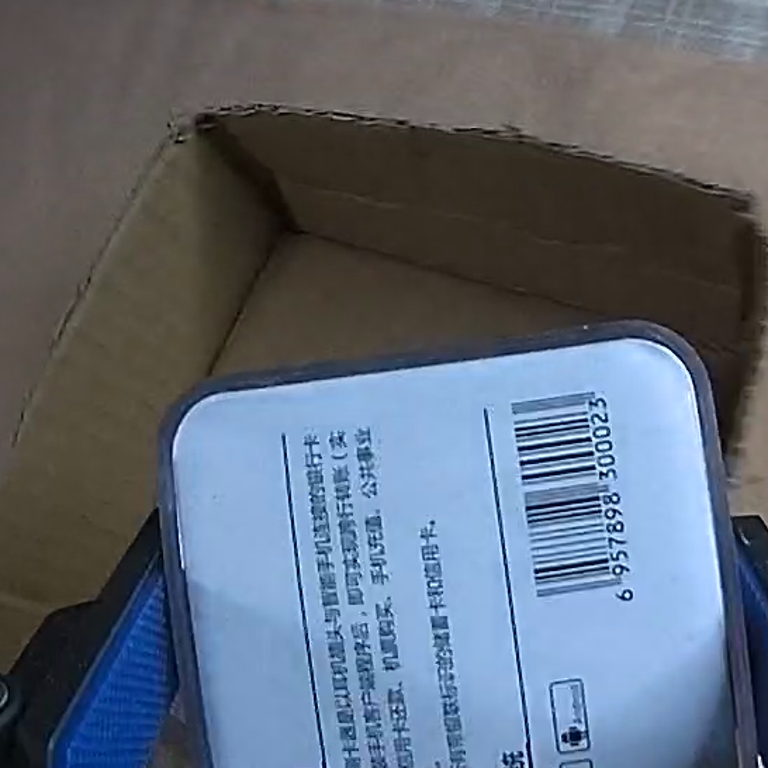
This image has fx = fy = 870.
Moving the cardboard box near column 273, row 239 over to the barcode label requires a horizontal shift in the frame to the right.
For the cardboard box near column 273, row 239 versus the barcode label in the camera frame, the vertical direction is up.
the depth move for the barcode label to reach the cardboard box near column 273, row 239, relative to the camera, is farther
